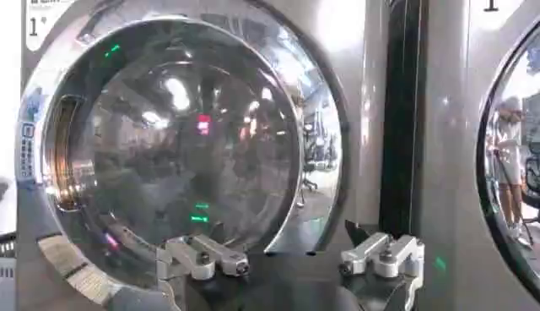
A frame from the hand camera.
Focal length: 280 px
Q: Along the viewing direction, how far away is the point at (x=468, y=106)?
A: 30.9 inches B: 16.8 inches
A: B
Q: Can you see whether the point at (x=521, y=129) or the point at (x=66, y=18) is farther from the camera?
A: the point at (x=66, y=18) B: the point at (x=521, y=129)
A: A
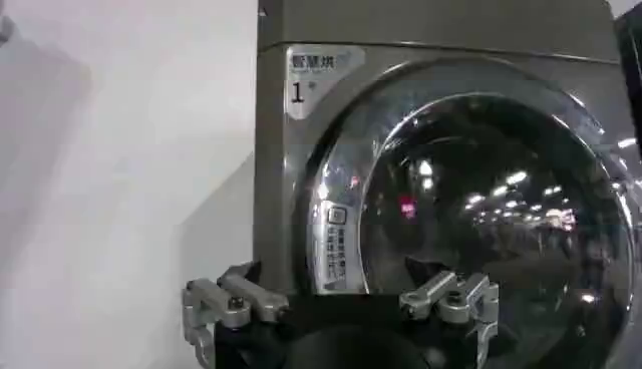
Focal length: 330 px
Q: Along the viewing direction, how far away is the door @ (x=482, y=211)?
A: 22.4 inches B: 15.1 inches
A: A
